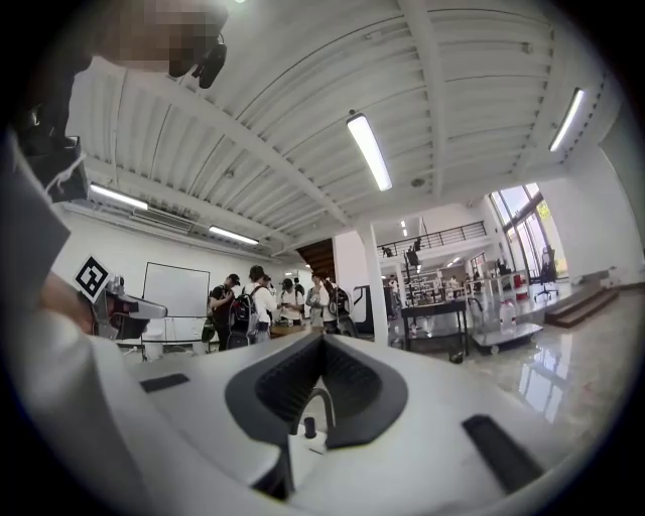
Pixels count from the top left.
- the spot at column 188, row 242 observed depth: 2.91 m
- the spot at column 285, row 142 z distance from camera: 1.55 m
- the spot at column 243, row 283 → the spot at column 285, row 142 length: 3.96 m
- the spot at column 398, row 162 → the spot at column 188, row 242 length: 4.52 m
- depth gap the spot at column 219, row 260 vs the spot at column 284, row 132: 2.36 m
- the spot at column 205, row 244 range from camera: 3.21 m
- nearer item, the spot at column 398, row 162 vs the spot at column 243, row 283: the spot at column 398, row 162
